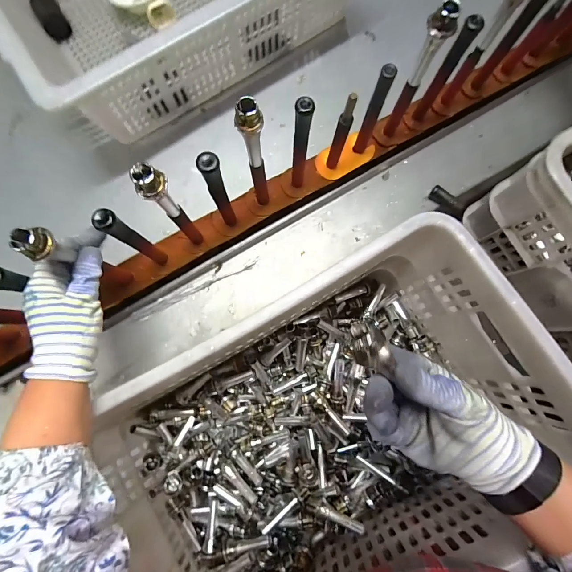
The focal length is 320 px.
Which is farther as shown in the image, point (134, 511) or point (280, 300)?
point (134, 511)

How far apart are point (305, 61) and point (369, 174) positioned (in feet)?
0.760

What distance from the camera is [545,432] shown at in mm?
381

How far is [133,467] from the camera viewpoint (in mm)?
469

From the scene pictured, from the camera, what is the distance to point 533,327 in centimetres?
31.7

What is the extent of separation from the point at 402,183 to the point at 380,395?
357 millimetres

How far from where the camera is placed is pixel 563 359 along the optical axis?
0.305 meters

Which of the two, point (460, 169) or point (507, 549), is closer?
point (507, 549)

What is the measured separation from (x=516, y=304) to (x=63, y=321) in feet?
1.427

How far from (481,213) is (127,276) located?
55.2cm

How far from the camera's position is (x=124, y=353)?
41.6 cm

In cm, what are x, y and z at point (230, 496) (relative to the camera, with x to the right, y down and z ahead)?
(-8.6, 32.5, 49.1)

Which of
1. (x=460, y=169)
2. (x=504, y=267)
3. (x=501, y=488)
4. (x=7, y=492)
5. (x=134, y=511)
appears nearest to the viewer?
(x=7, y=492)

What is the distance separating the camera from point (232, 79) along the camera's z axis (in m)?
0.495

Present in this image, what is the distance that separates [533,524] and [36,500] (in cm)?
37.6

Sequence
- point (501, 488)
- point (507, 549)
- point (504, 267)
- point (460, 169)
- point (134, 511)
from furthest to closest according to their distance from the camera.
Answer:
1. point (504, 267)
2. point (460, 169)
3. point (134, 511)
4. point (507, 549)
5. point (501, 488)

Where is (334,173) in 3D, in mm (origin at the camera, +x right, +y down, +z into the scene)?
(68, -158, 448)

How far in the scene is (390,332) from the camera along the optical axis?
0.544 metres

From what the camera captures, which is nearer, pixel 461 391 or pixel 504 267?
pixel 461 391

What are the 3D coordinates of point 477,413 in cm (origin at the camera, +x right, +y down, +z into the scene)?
(14.1, 9.4, 23.3)

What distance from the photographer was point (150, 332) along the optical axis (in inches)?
16.69

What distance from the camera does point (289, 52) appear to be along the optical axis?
1.692 ft

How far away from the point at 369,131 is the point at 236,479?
21.33 inches
